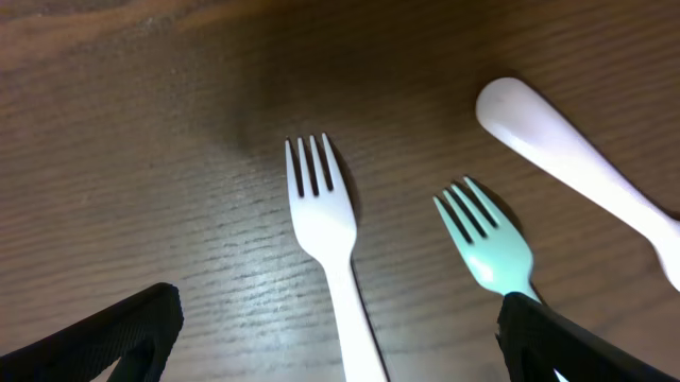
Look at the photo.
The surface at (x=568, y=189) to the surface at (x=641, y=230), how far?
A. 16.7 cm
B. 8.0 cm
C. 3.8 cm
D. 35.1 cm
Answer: C. 3.8 cm
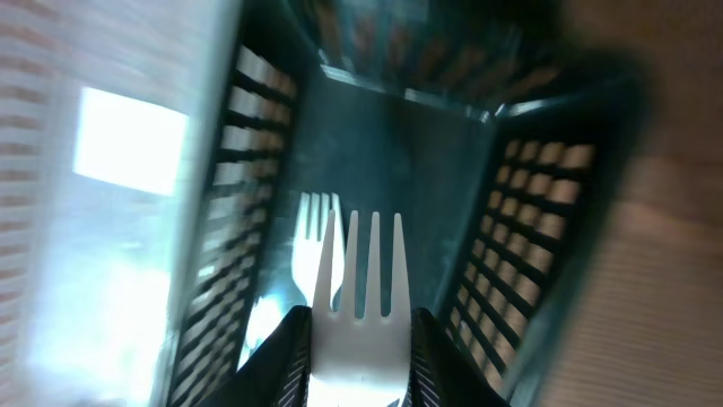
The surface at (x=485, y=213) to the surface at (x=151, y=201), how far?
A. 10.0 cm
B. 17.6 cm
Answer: B. 17.6 cm
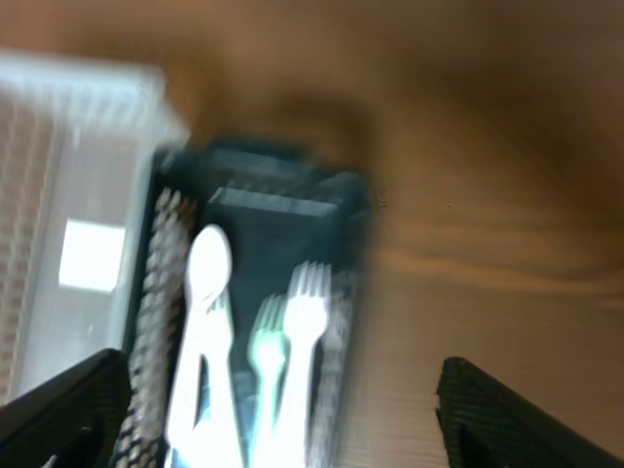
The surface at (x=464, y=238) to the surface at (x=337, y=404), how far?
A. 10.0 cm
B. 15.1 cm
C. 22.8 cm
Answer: B. 15.1 cm
